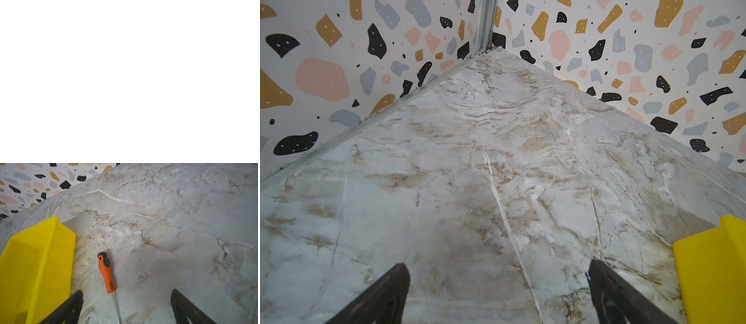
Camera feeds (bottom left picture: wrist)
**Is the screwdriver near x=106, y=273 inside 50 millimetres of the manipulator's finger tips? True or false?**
false

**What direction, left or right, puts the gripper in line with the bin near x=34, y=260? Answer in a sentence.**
To center on the bin near x=34, y=260, the arm must translate left.

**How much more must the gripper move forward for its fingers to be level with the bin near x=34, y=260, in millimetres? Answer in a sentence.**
The axial distance from the jaws to the bin near x=34, y=260 is 175 millimetres.

